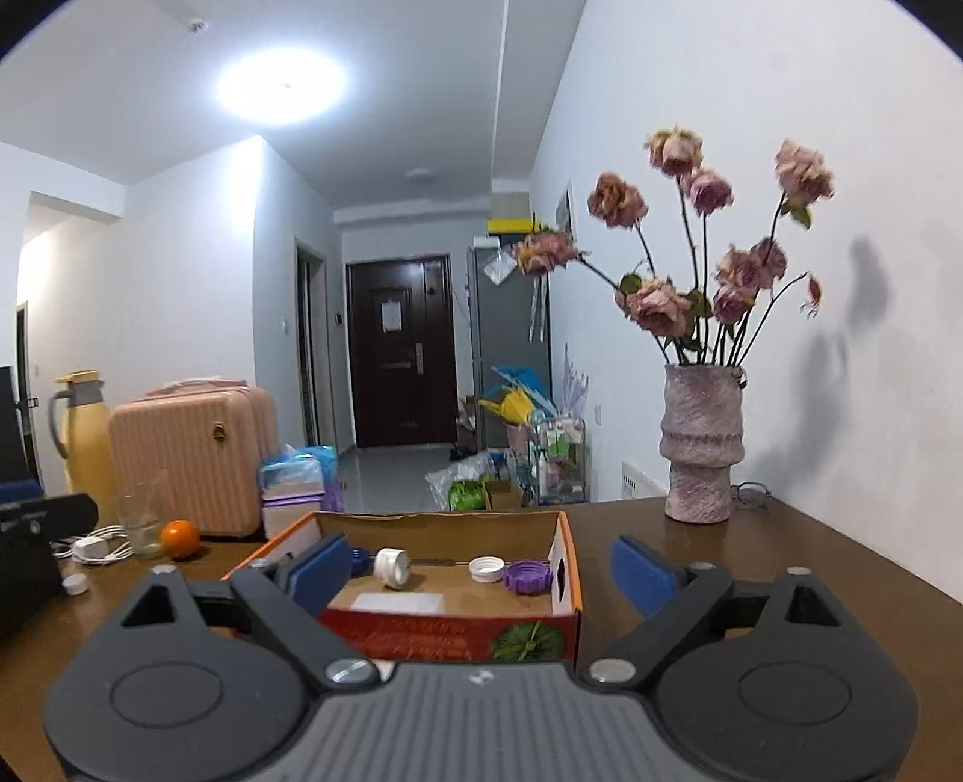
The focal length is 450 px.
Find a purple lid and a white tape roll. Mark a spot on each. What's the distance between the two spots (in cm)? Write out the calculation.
Purple lid: pixel (528, 578), depth ≈ 46.3 cm
White tape roll: pixel (392, 566), depth ≈ 47.4 cm
Difference in the image plane ≈ 15.0 cm
Depth difference = 47.4 - 46.3 = 1.1 cm
Straight-line distance = √(difference in the image plane² + depth difference²) = √(15.0² + 1.1²) = 15.0 cm
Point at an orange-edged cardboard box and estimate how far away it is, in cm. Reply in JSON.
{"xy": [446, 638], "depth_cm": 31.8}
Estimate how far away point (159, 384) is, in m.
2.560
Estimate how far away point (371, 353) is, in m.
4.799
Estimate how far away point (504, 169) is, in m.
3.231
